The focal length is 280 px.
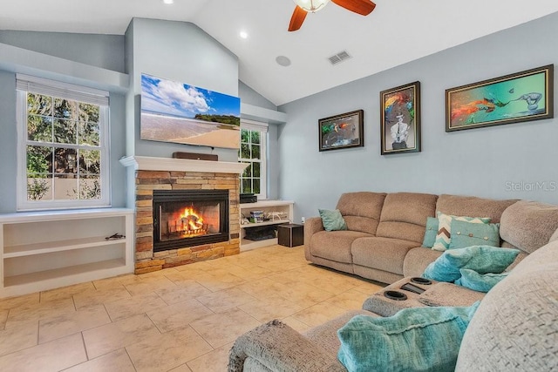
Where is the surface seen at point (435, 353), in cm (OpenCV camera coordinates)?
(38, 40, 67)

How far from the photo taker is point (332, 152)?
4.68m

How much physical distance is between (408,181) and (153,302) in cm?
333

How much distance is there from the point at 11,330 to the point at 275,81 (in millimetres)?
4534

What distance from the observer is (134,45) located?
354 centimetres

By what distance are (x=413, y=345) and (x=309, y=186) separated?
4433mm

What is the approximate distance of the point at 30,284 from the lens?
9.46ft

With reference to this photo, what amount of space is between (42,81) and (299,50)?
129 inches

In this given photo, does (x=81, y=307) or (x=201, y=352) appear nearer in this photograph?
(x=201, y=352)

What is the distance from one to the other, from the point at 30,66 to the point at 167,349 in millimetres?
3317

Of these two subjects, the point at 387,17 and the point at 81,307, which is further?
the point at 387,17

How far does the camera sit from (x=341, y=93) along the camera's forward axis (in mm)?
4508

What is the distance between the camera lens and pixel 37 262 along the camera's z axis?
329cm

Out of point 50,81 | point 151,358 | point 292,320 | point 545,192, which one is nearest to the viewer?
point 151,358

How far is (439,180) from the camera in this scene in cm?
346

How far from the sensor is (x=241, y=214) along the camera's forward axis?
15.7 feet

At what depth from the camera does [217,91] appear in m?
4.19

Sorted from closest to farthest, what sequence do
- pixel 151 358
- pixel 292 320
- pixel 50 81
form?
pixel 151 358 < pixel 292 320 < pixel 50 81

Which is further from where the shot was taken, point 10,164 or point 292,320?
point 10,164

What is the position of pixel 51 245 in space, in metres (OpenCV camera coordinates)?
(-2.55, 0.67, 3.15)

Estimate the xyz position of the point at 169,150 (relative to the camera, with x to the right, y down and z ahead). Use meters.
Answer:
(-1.49, -0.49, 3.80)

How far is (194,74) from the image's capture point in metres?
4.04

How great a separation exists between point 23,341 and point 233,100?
351 cm
